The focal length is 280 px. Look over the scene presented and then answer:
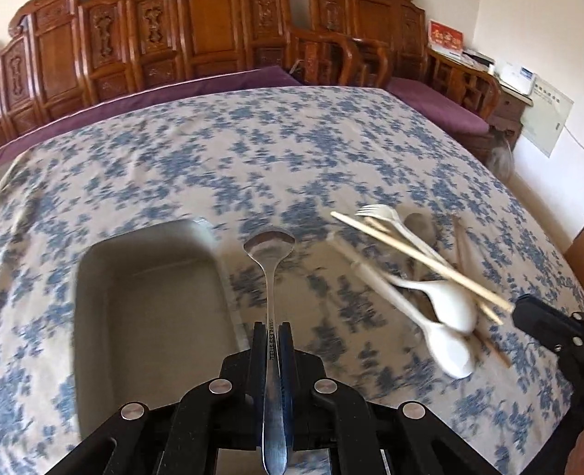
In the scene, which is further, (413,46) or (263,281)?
(413,46)

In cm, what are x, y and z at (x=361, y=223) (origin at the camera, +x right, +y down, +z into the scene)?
(7.6, -1.6, 30.8)

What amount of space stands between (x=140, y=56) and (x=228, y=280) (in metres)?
1.190

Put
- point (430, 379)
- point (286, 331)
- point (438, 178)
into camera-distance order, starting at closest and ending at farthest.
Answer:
point (286, 331)
point (430, 379)
point (438, 178)

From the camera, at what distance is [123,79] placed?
0.921 m

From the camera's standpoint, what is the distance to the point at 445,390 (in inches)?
7.52

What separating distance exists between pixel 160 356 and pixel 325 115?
49.2 centimetres

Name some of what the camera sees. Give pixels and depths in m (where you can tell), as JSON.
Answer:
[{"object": "blue floral tablecloth", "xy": [226, 154], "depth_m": 0.397}, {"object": "grey rectangular bin", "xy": [98, 314], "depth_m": 0.195}, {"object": "stainless steel spoon", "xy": [271, 279]}, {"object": "white plastic fork", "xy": [383, 216], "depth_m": 0.302}]

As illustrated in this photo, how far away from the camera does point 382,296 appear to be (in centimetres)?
25.3

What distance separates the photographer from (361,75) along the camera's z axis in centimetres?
86.4

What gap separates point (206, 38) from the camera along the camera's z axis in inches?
37.71

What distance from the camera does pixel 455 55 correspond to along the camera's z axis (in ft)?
4.144

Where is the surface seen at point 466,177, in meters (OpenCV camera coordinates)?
(0.310, -0.112, 0.426)

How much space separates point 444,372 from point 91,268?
323mm

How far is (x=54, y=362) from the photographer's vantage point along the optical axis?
0.562 ft

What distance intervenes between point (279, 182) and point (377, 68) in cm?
69.5

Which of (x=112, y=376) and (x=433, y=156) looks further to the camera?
(x=433, y=156)

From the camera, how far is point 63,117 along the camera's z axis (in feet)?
2.777
